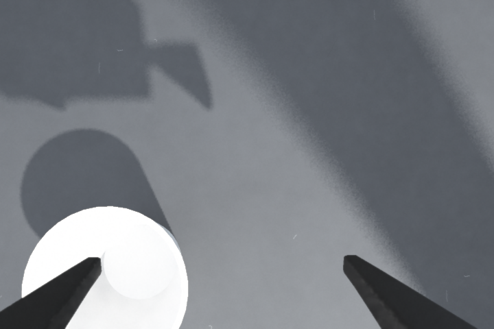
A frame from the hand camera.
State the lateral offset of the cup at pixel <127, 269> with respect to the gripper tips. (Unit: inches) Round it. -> 3 in left
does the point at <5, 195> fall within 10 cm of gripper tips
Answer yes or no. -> No
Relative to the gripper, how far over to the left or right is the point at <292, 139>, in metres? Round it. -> 0.05 m right
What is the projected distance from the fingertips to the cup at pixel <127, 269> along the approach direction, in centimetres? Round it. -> Roughly 11 cm
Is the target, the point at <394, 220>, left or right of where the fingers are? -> Right
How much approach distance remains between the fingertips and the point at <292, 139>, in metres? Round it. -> Roughly 0.14 m
